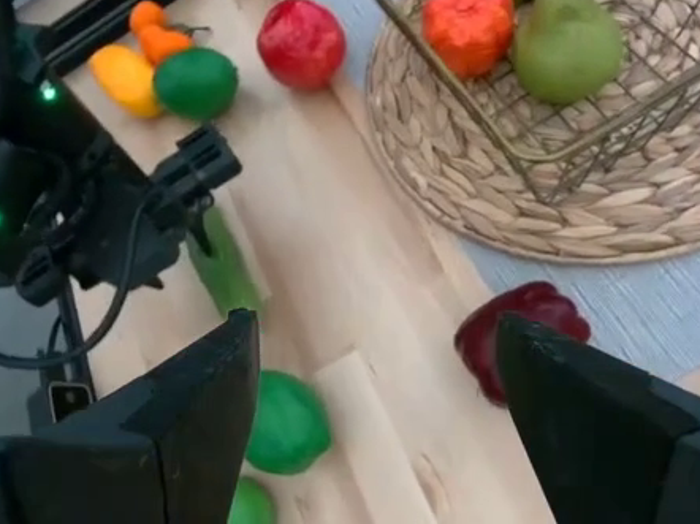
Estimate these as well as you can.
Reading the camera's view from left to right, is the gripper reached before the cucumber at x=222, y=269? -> no
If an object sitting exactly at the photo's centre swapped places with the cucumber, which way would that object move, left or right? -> left
